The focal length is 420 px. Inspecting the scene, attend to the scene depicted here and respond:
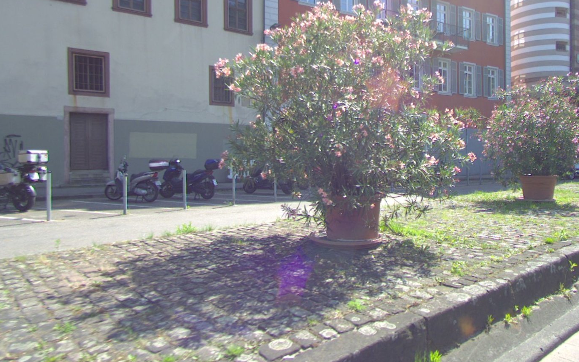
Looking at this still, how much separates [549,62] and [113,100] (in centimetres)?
3114

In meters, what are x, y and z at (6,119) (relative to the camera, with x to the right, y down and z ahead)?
(-9.67, -2.06, 14.79)

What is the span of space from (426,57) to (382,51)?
840mm

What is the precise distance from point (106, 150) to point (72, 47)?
12.8ft

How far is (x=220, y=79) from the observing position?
4378 millimetres

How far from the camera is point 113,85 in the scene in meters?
16.7

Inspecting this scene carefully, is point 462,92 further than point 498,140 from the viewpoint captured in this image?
Yes

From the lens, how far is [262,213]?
37.5ft

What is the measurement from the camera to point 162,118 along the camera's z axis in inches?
702

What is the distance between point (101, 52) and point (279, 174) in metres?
14.8

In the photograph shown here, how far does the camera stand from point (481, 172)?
28890mm

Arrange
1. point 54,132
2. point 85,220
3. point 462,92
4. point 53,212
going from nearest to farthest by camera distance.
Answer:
point 85,220, point 53,212, point 54,132, point 462,92

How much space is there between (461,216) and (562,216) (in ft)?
5.77

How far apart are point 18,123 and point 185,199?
7.87 m

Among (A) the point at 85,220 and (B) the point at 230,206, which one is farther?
(B) the point at 230,206

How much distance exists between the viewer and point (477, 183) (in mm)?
23392

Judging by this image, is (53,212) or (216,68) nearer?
(216,68)

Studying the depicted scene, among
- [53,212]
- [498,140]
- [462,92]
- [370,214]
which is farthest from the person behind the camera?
[462,92]

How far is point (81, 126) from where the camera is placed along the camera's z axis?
1630cm

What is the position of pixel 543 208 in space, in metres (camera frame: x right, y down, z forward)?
(5.03, 0.53, 8.14)

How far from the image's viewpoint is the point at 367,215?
24.6 feet

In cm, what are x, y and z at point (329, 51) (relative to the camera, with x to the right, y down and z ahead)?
(43, -132, 434)

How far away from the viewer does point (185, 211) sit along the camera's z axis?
11.5 metres
